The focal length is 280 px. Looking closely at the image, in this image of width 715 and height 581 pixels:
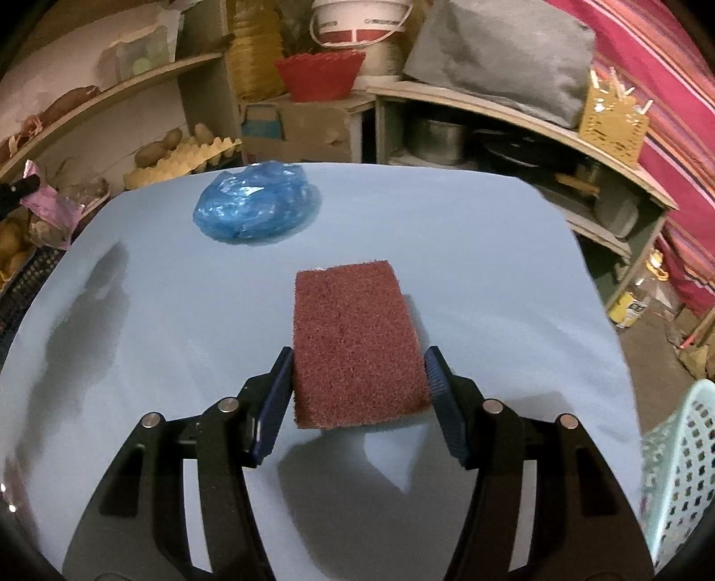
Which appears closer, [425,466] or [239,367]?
[425,466]

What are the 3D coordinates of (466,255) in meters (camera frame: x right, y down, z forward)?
(0.088, -0.023, 0.211)

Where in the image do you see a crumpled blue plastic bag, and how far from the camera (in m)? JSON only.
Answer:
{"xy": [257, 208], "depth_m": 0.214}

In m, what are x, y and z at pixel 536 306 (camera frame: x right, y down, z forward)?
(0.133, 0.016, 0.174)

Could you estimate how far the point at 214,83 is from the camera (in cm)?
50.8

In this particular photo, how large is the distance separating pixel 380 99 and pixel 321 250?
504 mm

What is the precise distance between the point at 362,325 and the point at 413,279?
0.303 feet

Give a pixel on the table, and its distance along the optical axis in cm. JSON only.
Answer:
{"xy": [469, 233], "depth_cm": 23.0}

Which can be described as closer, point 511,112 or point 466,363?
point 466,363

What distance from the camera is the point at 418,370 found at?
10.0 centimetres

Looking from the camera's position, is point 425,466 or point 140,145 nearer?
point 425,466

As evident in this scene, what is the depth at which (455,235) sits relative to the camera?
0.228m

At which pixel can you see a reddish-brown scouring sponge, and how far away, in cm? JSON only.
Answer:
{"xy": [355, 331], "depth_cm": 11.2}

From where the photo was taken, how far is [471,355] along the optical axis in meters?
0.153

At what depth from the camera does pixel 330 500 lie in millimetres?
103

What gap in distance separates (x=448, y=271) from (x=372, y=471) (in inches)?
5.78

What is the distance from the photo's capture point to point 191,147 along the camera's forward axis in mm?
612

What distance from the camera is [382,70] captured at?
0.632 m

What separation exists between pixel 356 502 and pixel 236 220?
218mm

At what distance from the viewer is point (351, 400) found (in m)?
0.095

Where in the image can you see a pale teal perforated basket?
(679,469)
